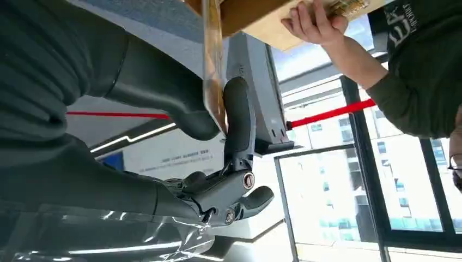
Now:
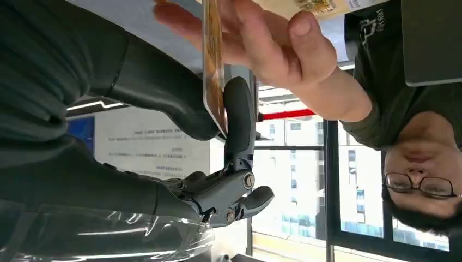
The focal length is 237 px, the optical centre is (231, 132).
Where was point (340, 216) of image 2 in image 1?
[388, 214]
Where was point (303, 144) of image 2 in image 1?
[330, 146]
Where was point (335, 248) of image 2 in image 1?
[389, 249]
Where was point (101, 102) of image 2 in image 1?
[127, 137]
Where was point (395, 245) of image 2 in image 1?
[456, 238]
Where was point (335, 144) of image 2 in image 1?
[367, 138]
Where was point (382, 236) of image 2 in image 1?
[438, 229]
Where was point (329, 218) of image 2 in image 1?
[375, 217]
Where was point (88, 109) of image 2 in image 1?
[116, 145]
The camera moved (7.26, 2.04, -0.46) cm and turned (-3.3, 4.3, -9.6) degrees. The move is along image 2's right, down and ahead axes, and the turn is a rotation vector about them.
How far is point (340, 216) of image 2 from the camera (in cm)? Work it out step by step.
Same point in image 1: (388, 214)
Lens distortion: small
Without the rotation = (388, 214) rotated by (3.3, -4.3, 9.6) degrees = (347, 218)
Parallax in x = 347 - 340 = 7 px, too small to triangulate
Depth by eye ≈ 312.3 cm
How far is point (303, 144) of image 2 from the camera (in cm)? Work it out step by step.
Same point in image 1: (330, 146)
Lens distortion: small
Without the rotation = (330, 146) rotated by (3.3, -4.3, 9.6) degrees = (307, 147)
Parallax in x = 307 - 303 = 4 px, too small to triangulate
Depth by eye ≈ 360.0 cm
